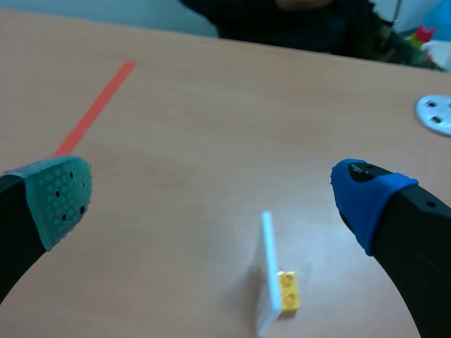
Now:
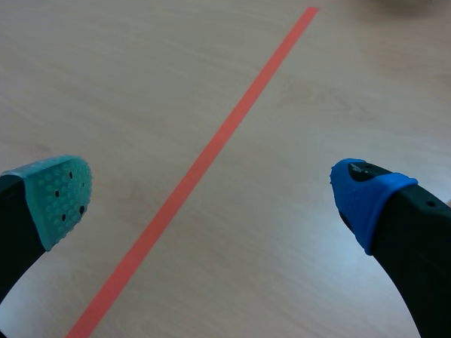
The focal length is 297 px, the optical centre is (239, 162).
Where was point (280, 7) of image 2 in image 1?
[95, 64]
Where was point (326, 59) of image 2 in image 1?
[138, 119]
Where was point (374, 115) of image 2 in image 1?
[182, 177]
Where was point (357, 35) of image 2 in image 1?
[173, 89]
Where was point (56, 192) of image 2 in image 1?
on the gripper
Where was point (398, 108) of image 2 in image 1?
[207, 165]
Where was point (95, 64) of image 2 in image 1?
out of view
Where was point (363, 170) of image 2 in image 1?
on the gripper
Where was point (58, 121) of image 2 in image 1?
out of view
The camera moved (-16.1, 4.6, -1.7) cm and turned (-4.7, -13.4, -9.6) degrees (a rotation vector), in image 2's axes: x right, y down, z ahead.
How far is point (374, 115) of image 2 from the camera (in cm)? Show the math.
Same point in image 1: (182, 177)
Lens distortion: small
With the camera's turn undone = (182, 177) rotated by (4.7, 13.4, 9.6) degrees = (252, 149)
Disparity in x = 252 - 374 = -122 px
Pixels from centre = 252 - 239 = 13 px
Depth = (focal length * move right - pixels from centre * move ahead) / disparity = (297 * (-16.1) - 13 * (-1.7)) / (-122) = (-4781.7 - (-22.1)) / (-122) = -4759.6 / (-122) = 39.0 cm
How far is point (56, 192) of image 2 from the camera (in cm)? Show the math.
Same point in image 1: it moves with the camera, so can't triangulate
Depth by eye ~ 9.6 cm
